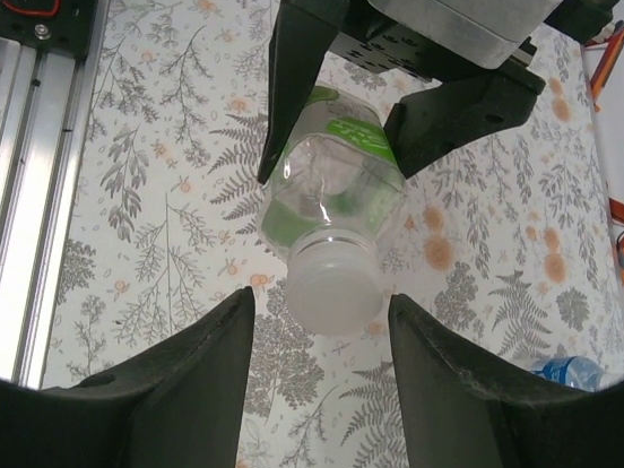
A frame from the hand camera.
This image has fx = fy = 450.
[request] So how far away from us is the blue-label bottle at 568,372 in this picture?
[reply] 0.39 m or so.
[request] Which sits in front relative to the camera, the whitish bottle cap at 335,286 or the surface at 318,91?
[reply] The nearer one is the whitish bottle cap at 335,286.
[request] At what distance from the camera does the surface at 382,337 appear?
[reply] Looks like 0.46 m.
[request] How much further away from here is the surface at 34,291 than the surface at 363,183?
[reply] By about 0.18 m.
